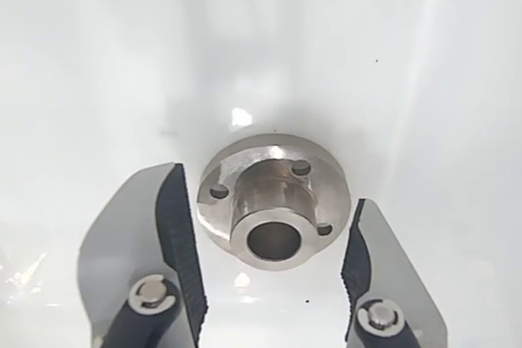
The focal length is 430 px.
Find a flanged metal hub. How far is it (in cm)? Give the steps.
Pixel: (274, 198)
Endpoints: (224, 149), (323, 248)
Apparent size = √((323 - 224)² + (248 - 149)²) = 140 px
Actual size ≈ 4.8 cm
Distance = focal length · actual size / apparent size = 430 · 4.8 / 140 = 14.7 cm
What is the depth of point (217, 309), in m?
0.209
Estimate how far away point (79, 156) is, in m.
0.151
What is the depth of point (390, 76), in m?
0.134
